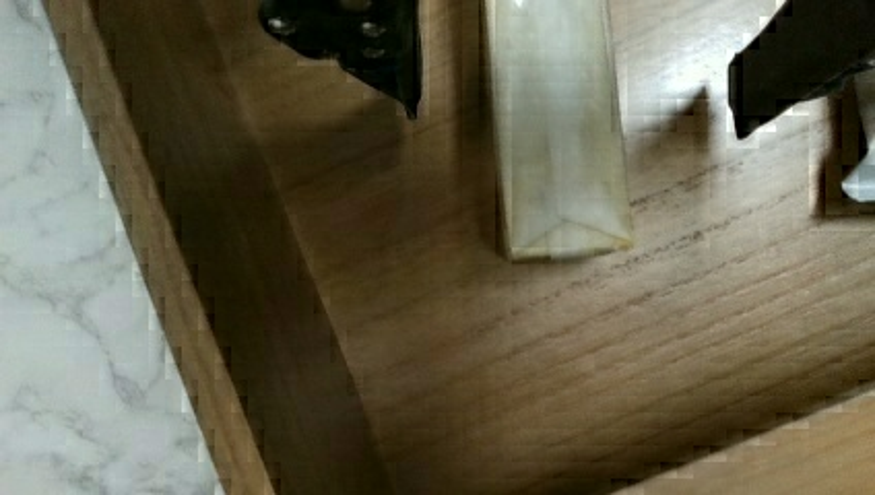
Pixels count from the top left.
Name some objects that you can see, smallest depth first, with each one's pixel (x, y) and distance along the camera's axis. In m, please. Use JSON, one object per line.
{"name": "translucent rectangular package", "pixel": [554, 91], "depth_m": 0.164}
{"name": "wooden drawer", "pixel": [337, 302], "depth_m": 0.198}

